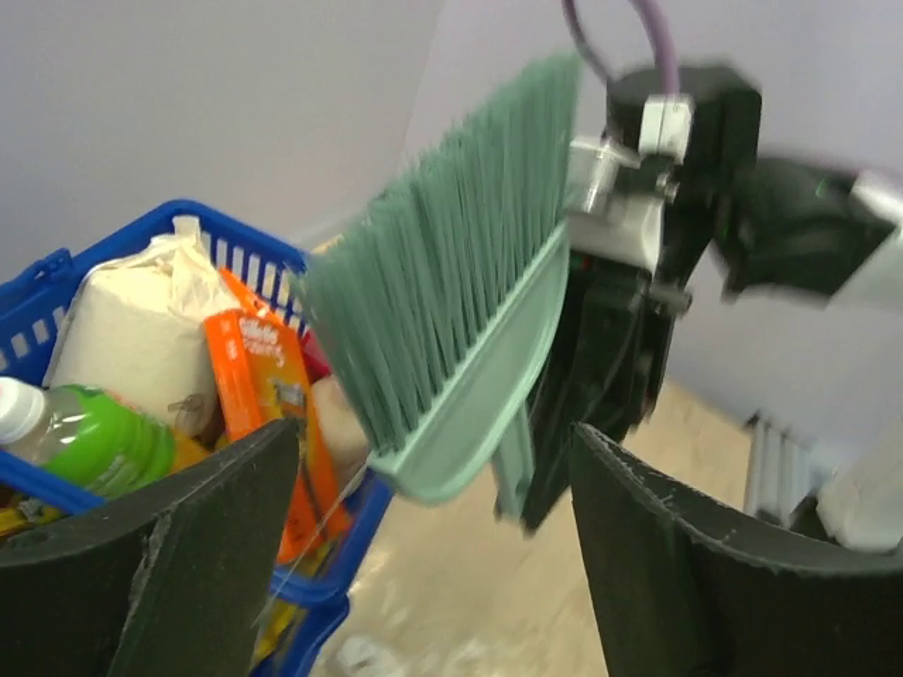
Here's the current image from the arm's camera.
If the blue basket seen at <35, 299> stays put, which way does the brush handle seen at <512, 461> go to reach it, right or left?
left
Assess: does a 310 mm forward motion of the gripper take the fingertips past the blue basket seen at <35, 299>?
yes
In the image, to move the brush handle seen at <512, 461> to the mint-green brush seen at <433, 302>, is the direction down or up?
up
If the blue basket seen at <35, 299> is your reference, is the brush handle seen at <512, 461> up or down in this image?
down
